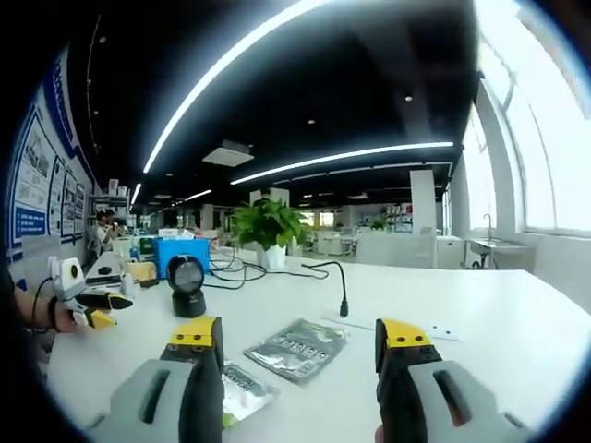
What's the z-distance of the spot at (x=192, y=90) from the camera (mm)? A rough figure will do. Answer: 1605 mm.
Work out how far the spot at (x=394, y=311) is from the potted plant at (x=267, y=226). Give it in mm. A rough figure will do. Answer: 600 mm.
Is the silvery sheet pouch at (x=295, y=347) at a shallower depth than the potted plant at (x=267, y=226)? Answer: Yes.
Looking at this photo, what's the depth of the black scanner at (x=188, y=287) (mm)? A rough figure will do. Answer: 349 mm.
How much is the distance from the silvery sheet pouch at (x=295, y=347) to the black scanner at (x=188, y=287) (mm)? A rough figure will do. Answer: 253 mm.
Need depth of the spot at (x=394, y=311) from the camera. Give it in mm. A rough figure will do. Answer: 394 mm.
What's farther from the viewpoint: the spot at (x=262, y=142) or the spot at (x=237, y=317)? Answer: The spot at (x=262, y=142).
